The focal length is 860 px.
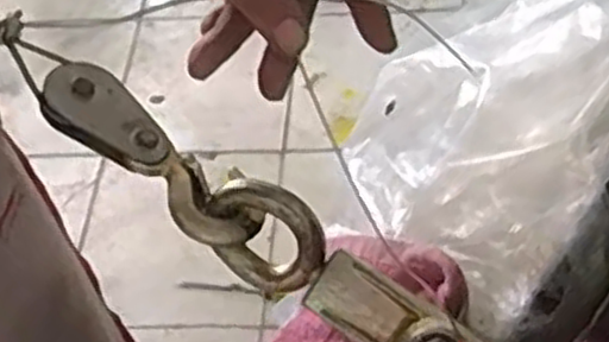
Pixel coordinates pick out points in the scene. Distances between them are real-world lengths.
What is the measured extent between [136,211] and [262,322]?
0.329 m

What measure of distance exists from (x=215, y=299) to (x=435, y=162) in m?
0.827

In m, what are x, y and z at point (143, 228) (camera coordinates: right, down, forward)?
(-0.268, 0.096, 1.465)

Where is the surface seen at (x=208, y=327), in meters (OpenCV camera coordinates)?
(-0.143, 0.235, 1.321)

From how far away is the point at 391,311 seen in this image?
1.479ft

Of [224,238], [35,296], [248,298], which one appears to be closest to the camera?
[224,238]

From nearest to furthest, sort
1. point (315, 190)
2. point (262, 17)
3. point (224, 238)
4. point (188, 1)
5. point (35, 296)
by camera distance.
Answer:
point (262, 17), point (224, 238), point (35, 296), point (315, 190), point (188, 1)

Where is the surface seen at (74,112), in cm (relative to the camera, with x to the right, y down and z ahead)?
(-12.4, -3.2, 47.6)

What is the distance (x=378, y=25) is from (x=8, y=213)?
0.306 metres

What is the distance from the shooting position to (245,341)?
1.291 meters

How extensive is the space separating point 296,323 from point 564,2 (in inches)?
11.00

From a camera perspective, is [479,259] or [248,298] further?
[248,298]

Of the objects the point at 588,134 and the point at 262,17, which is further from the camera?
the point at 588,134

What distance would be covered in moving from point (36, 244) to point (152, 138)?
18.4cm

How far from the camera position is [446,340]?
418mm

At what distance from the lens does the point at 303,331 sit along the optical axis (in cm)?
53.5

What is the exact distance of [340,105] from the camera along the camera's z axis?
1493 mm

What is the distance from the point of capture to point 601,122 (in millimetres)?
484

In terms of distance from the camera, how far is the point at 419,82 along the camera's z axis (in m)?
0.590

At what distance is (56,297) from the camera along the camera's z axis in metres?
0.640

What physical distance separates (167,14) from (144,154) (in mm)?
1230

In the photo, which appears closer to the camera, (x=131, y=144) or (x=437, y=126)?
(x=131, y=144)

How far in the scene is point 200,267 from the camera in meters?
1.393
